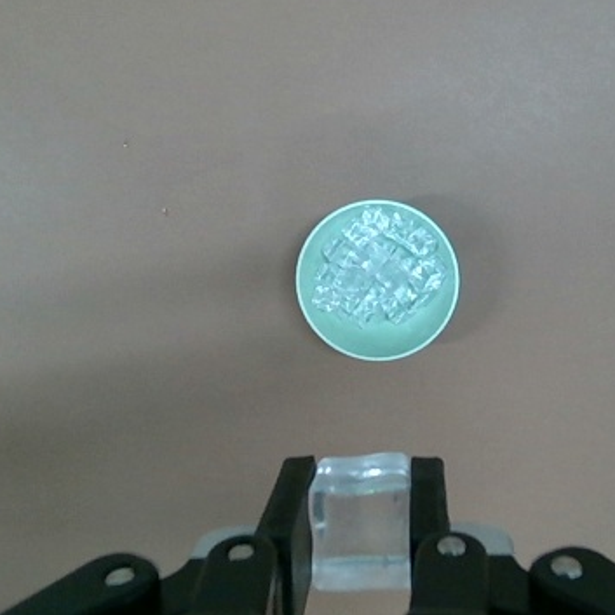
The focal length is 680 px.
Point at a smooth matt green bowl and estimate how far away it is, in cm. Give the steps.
Pixel: (380, 342)
Opposite edges: (297, 280), (459, 280)
Size in the image = 459 - 297 = 162 px
True size: about 13.4 cm
Depth = focal length * true size / size in the image = 680 * 13.4 / 162 = 56.2 cm
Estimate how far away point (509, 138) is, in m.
0.589
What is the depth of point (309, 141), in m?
0.593
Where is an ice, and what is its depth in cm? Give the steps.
Pixel: (358, 493)
Opposite edges: (359, 457), (359, 589)
Size in the image = 589 - 457 = 132 px
True size: about 2.8 cm
Depth = focal length * true size / size in the image = 680 * 2.8 / 132 = 14.4 cm
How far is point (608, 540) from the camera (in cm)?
63.5
